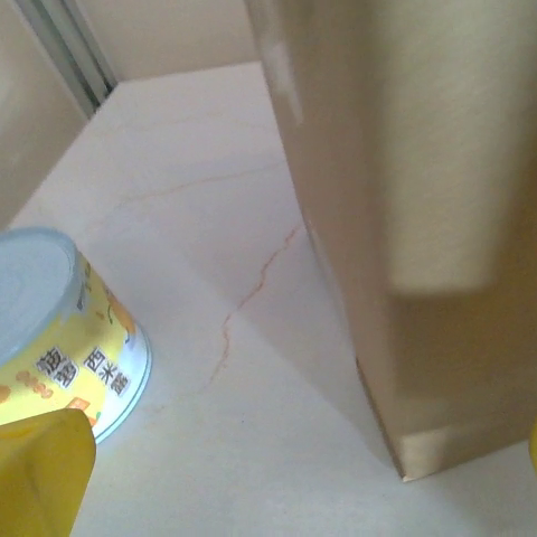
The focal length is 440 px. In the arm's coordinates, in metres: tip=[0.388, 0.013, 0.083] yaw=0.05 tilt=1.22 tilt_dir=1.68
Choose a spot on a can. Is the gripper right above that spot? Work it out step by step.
Can: at (35, 324)
Spot straight below the gripper: (345, 519)
Offset right in the picture ≈ -0.092 m
Offset up in the picture ≈ 0.046 m
Picture right, in the arm's axes = (cos(yaw), sin(yaw)) = (cos(0.05), sin(0.05)) = (0.999, 0.050)
Picture up, in the arm's axes = (-sin(yaw), cos(yaw)) = (-0.050, 0.999)
Move = offset right × picture right + offset up × picture up = -0.092 × (0.999, 0.050) + 0.046 × (-0.050, 0.999) = (-0.094, 0.041) m
Target = tip + move = (0.388, 0.013) + (-0.094, 0.041) = (0.294, 0.054) m
Distance to move = √((-0.094)² + 0.041²) = 0.103 m
Lined up (within 0.02 m)? 0.103 ≥ 0.02, so no
